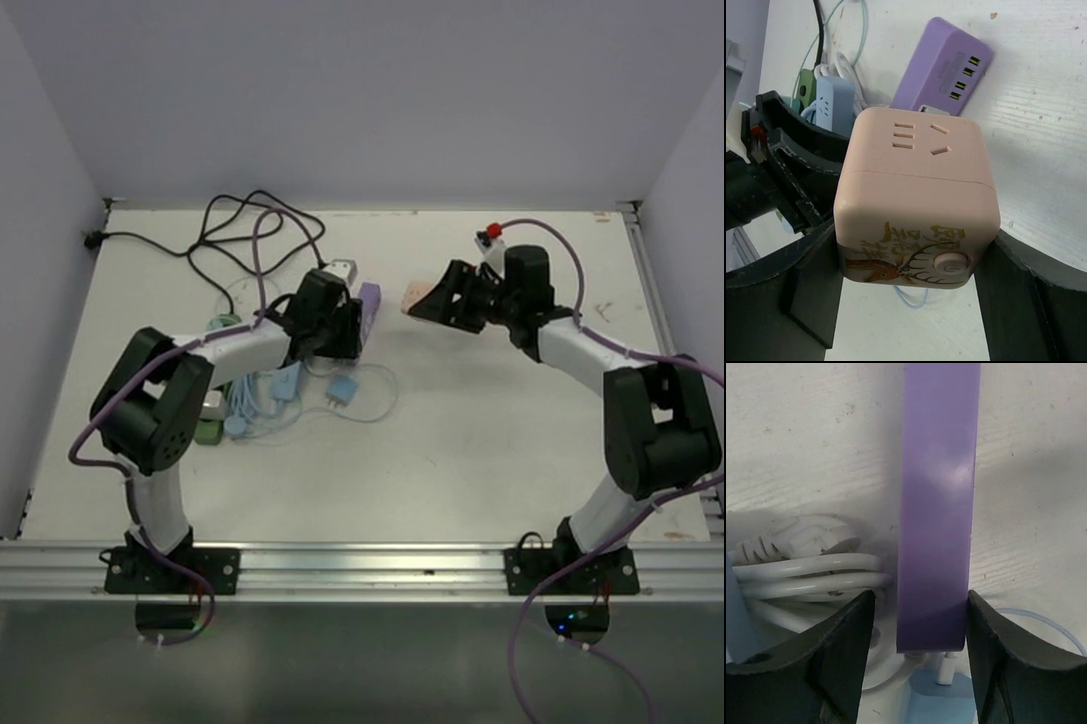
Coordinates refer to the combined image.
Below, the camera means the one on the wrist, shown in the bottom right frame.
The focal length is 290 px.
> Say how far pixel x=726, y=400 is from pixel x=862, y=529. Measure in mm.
About 90 mm
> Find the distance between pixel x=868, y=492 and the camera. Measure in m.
About 0.166 m
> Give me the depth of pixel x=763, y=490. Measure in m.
About 0.159 m
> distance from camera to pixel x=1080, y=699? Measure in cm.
About 3.9 cm
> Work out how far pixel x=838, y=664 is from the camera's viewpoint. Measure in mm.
About 97 mm
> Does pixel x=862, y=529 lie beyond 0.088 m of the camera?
Yes
